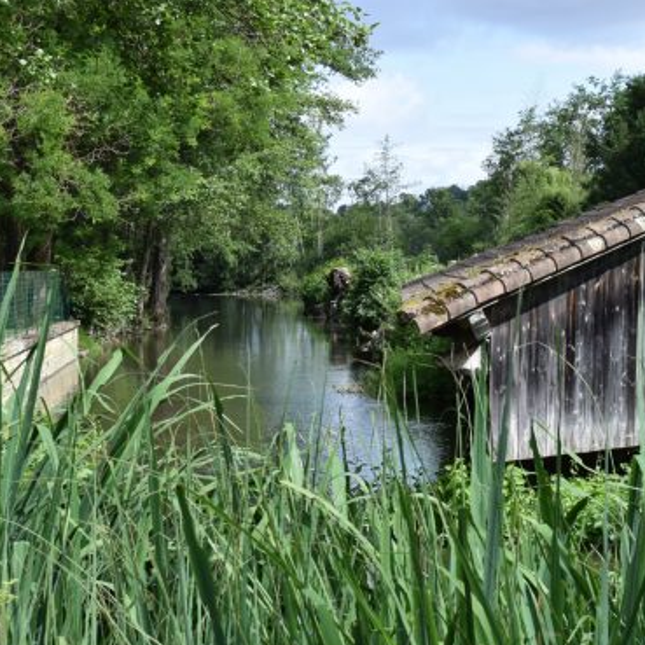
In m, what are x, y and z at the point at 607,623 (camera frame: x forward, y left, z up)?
(1.43, -0.32, -0.34)

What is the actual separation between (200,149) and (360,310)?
20.0 ft

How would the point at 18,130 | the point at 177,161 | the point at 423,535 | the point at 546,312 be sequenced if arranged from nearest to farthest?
the point at 423,535, the point at 546,312, the point at 18,130, the point at 177,161

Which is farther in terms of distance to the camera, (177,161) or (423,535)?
(177,161)

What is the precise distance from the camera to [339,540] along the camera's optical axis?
159 cm

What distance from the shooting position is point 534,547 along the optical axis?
1.96m

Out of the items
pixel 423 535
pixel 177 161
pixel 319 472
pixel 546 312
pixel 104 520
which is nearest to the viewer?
pixel 423 535

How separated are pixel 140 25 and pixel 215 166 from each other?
18.2 metres

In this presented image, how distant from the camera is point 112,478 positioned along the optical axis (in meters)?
2.32

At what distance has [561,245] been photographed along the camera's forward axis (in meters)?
8.91

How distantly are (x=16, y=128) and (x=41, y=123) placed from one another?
0.84m

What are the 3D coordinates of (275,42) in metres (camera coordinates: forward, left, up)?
(12.38, 0.47, 2.80)

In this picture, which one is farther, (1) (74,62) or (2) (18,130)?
(2) (18,130)

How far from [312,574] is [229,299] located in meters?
57.0

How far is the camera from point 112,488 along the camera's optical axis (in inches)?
89.8

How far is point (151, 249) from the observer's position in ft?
120

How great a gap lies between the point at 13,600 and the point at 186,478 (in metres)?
0.38

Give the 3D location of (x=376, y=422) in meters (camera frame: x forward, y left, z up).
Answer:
(2.15, -0.09, -0.17)

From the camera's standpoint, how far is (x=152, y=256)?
37.9 metres

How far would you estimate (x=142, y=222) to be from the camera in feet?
104

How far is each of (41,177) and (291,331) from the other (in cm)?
1361

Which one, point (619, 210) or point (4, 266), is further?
point (4, 266)

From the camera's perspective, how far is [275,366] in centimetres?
2348
